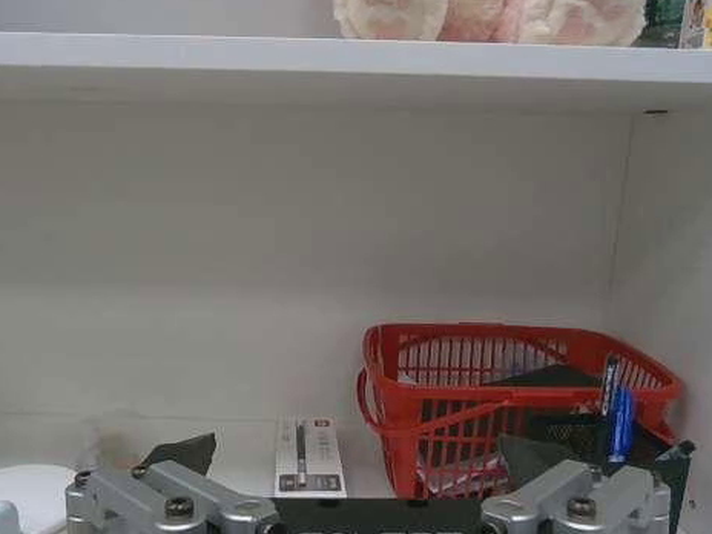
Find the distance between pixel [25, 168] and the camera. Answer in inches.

23.2 in

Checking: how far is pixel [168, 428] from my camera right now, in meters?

0.615 m

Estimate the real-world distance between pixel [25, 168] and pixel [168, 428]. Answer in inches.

11.9 in

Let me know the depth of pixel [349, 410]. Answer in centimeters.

64.5 cm

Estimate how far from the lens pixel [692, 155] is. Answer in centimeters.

50.4 cm

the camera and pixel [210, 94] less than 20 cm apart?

No

